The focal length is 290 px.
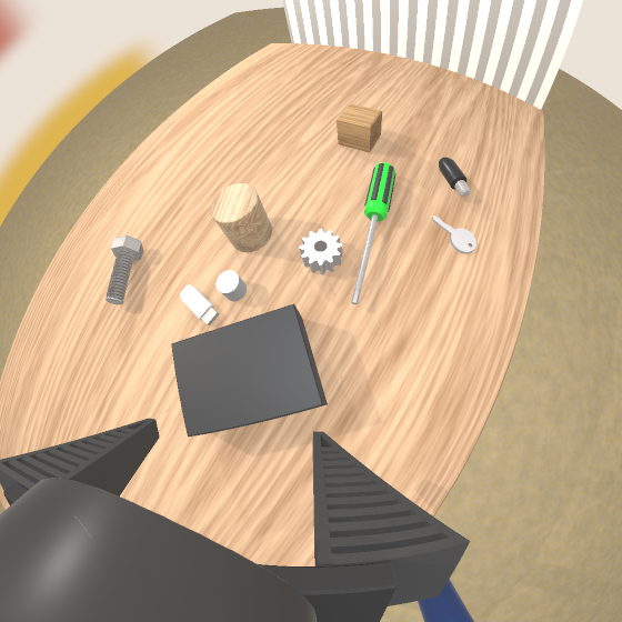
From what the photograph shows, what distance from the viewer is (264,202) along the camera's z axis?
0.26 metres

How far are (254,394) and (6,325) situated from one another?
2860 millimetres

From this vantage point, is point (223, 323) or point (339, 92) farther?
point (339, 92)

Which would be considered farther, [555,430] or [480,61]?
[555,430]

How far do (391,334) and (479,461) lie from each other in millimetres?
1029

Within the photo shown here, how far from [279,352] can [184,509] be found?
6.30 inches

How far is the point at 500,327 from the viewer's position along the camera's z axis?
19.4cm

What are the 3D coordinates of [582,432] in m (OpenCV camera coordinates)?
(1.205, 0.540, 0.784)

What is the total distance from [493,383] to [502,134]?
0.30m

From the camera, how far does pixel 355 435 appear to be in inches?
7.32

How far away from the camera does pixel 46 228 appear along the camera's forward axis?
1692 millimetres

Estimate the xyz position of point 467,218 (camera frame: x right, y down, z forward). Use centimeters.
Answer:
(14.3, -8.5, 22.7)

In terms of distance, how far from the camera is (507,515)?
75.1 cm

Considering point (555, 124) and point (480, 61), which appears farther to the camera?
point (555, 124)

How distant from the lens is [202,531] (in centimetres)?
17.3

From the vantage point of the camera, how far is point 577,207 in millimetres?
1110

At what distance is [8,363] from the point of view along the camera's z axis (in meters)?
0.26
